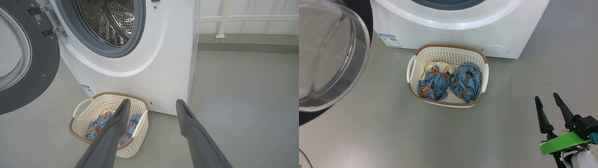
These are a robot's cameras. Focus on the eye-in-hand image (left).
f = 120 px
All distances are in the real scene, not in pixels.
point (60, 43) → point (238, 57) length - 108.3 centimetres
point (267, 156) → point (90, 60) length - 73.7 centimetres
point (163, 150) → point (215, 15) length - 104.2 centimetres
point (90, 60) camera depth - 49.7 centimetres
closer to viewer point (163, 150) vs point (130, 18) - point (163, 150)
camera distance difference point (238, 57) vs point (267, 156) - 47.5 centimetres
